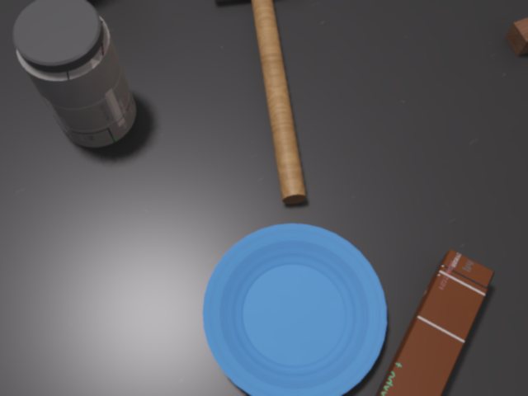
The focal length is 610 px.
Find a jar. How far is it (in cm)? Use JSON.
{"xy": [75, 69], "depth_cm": 53.1}
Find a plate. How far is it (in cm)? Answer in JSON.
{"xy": [294, 313], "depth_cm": 58.1}
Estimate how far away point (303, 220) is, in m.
0.62
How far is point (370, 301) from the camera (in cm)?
57.4
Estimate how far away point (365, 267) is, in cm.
58.3
